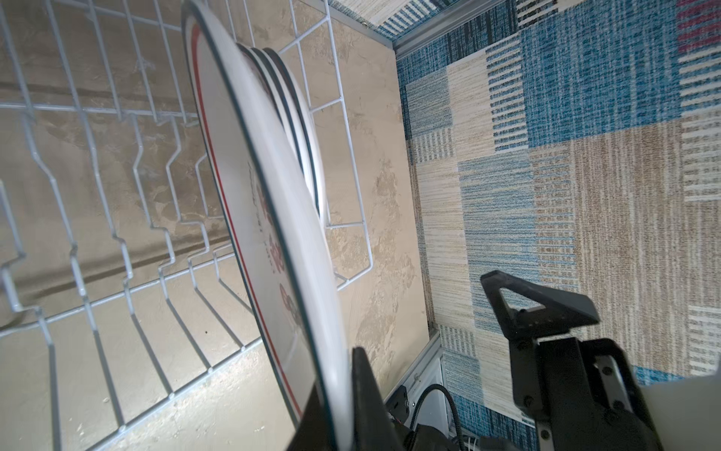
Report the depth value at pixel (151, 103). [cm]
It's roughly 26 cm from the lens.
How far off is pixel (396, 63) from whoever took this picture? [cm]
It's 66 cm away.
From the camera, how far is pixel (484, 32)? [cm]
Roughly 53 cm from the viewpoint.
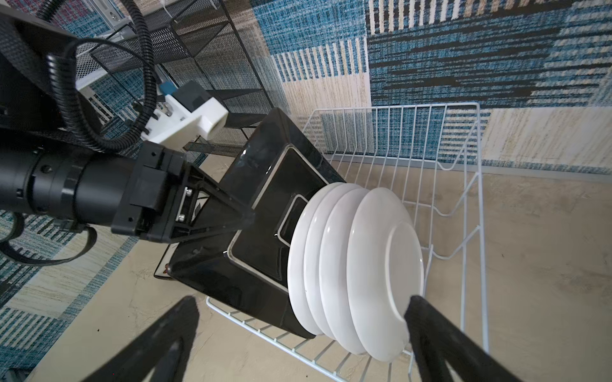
Report the depth value at pixel (212, 330). [cm]
It's roughly 42 cm from the lens.
How far off is pixel (531, 284) from whoever took this picture? [cm]
It's 31 cm away.
From the camera, how far is pixel (311, 340)? [cm]
Roughly 35 cm from the viewpoint.
